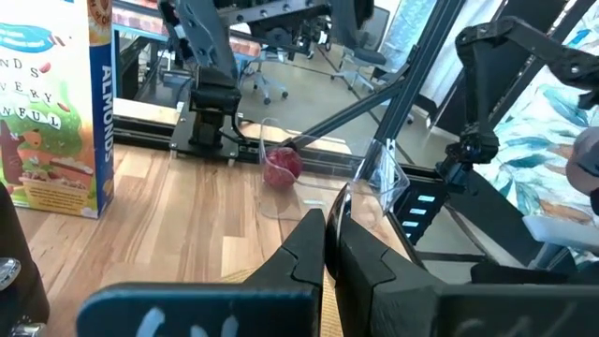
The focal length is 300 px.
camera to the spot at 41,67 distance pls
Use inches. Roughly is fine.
12in

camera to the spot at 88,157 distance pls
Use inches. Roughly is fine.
14in

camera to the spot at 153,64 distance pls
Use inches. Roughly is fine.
94in

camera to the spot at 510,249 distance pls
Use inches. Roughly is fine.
82in

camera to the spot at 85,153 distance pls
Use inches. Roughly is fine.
14in

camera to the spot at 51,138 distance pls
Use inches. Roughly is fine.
14in

